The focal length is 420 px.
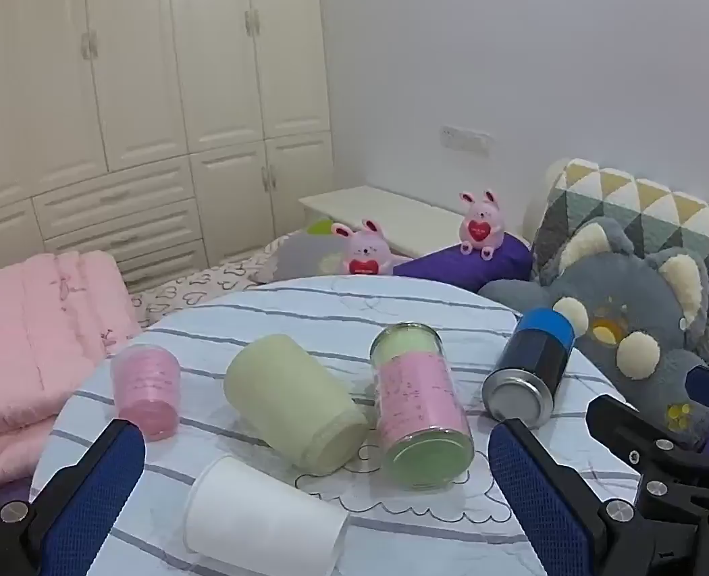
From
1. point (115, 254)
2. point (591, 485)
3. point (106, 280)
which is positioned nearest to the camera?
point (591, 485)

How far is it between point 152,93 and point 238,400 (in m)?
1.822

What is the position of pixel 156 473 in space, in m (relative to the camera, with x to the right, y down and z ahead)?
(-0.156, 0.150, 0.283)

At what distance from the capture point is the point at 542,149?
1.184 m

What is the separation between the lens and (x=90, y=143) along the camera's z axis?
1519mm

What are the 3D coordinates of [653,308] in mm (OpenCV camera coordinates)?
(603, 35, 674)

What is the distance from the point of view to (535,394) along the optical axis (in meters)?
0.300

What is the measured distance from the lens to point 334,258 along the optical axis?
1.334 meters

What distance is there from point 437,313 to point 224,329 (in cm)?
25.5

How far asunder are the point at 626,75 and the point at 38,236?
2317mm

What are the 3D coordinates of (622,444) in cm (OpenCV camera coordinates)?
(10.0, 5.5, 12.2)

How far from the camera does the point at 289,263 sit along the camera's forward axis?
1401 millimetres

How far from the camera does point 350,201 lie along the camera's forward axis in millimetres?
1810

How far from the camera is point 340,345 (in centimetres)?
44.6

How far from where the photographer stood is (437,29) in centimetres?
134.4

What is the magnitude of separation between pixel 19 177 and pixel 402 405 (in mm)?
1955

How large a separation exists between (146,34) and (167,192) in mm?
791

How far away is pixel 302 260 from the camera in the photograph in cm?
139.1

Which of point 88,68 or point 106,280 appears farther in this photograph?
point 88,68

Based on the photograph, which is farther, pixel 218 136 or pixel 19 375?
pixel 218 136

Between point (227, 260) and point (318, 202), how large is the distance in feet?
2.085

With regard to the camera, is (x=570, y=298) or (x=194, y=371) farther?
(x=570, y=298)

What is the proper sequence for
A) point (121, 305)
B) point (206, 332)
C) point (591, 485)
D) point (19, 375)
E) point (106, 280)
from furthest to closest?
point (106, 280)
point (121, 305)
point (19, 375)
point (206, 332)
point (591, 485)
